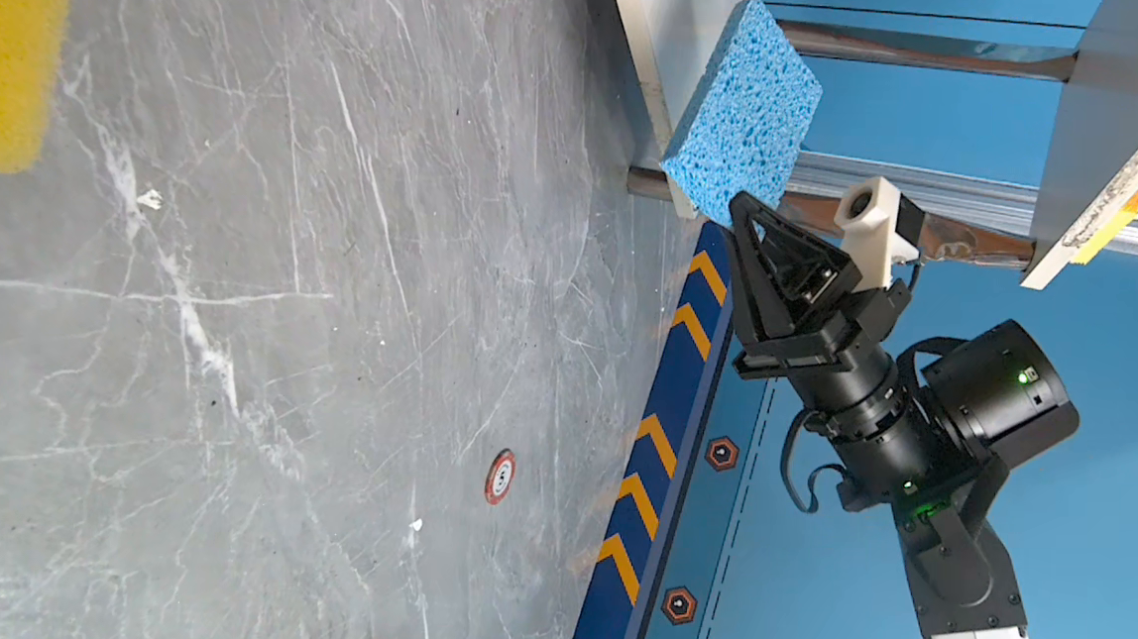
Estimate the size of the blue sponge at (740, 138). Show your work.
Physical size ~ 11.5 cm
Edge pixels: (704, 214), (787, 41)
Size in the image = sqrt((787 - 704)**2 + (214 - 41)**2) = 192 px
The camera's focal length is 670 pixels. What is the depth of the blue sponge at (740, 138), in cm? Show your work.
Distance = focal length * physical size / size in the image = 670 * 11.5 / 192 = 40.1 cm
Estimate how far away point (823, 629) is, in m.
0.821
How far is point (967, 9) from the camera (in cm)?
68.6
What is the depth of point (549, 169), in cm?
46.4
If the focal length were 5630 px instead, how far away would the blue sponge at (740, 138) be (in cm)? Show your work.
Distance = focal length * physical size / size in the image = 5630 * 11.5 / 192 = 337.2 cm
